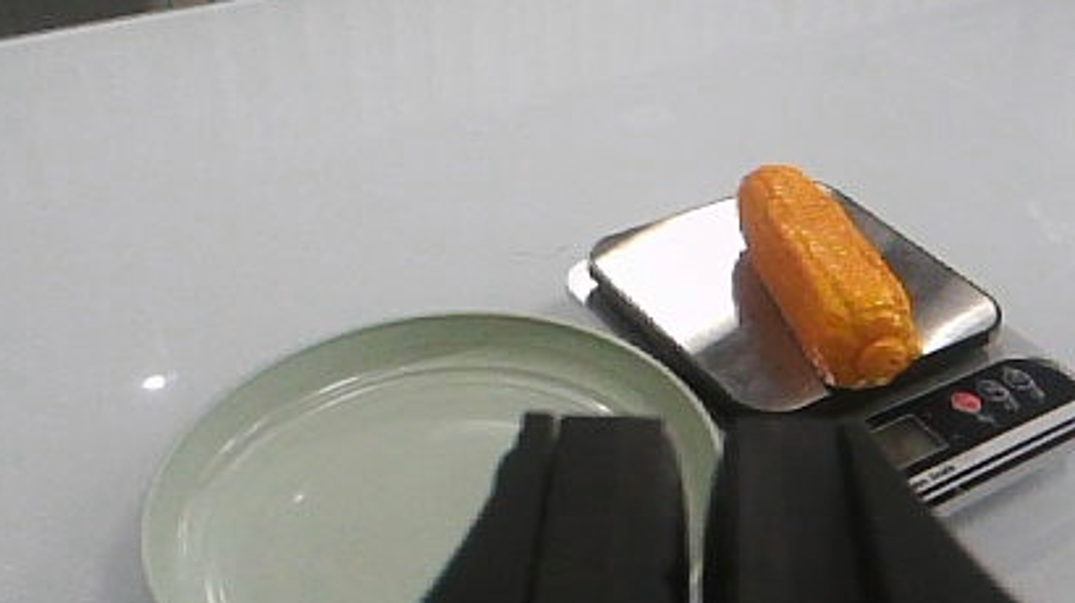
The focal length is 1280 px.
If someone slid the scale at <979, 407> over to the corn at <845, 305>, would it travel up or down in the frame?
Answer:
up
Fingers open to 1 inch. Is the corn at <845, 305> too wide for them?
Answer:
yes
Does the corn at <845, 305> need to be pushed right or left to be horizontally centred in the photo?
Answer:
left
